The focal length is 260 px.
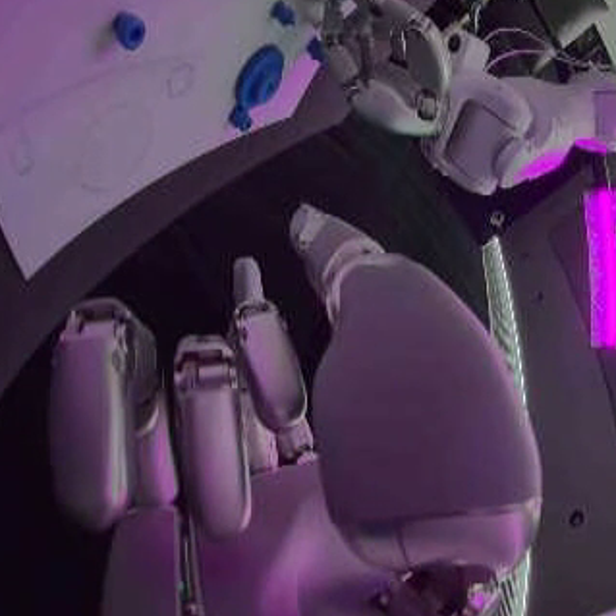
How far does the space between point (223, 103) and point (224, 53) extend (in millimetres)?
55

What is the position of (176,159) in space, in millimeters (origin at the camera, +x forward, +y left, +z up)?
(224, 130, 117)

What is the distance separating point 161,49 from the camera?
4.77 inches

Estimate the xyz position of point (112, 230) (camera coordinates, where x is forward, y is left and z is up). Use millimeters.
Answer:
(219, 199, 63)

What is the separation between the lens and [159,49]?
0.120 m

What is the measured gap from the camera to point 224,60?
17.9cm

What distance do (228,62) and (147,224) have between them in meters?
0.174

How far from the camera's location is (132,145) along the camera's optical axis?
0.161 m

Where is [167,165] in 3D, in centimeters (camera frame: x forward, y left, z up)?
(21.7, 13.7, 11.0)

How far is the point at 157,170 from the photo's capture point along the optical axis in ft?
0.688

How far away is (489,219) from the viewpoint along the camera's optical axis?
2.271m

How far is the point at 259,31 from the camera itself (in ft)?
0.591

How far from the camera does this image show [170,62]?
136 mm

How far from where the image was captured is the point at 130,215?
23.1cm
